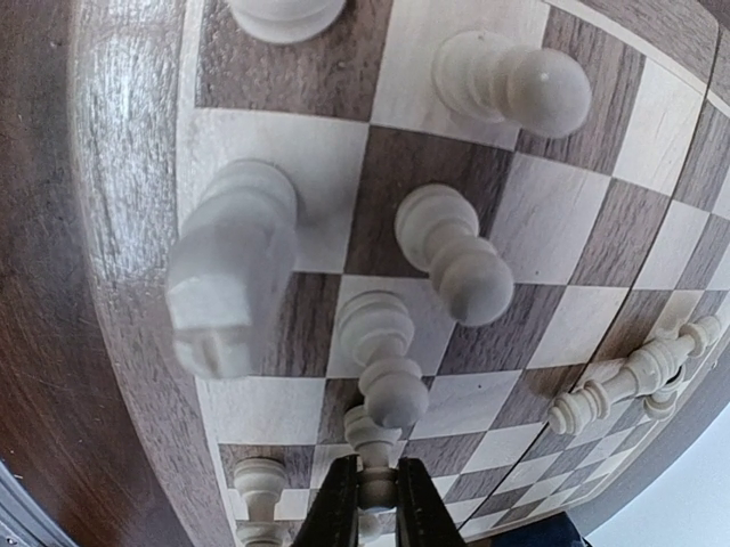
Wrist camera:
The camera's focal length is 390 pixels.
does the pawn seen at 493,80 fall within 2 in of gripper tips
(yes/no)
No

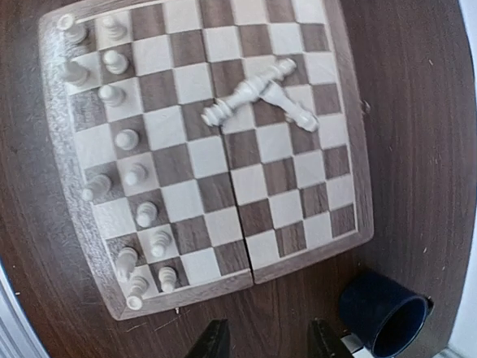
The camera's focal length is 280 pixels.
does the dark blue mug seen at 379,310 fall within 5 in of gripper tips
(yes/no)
No

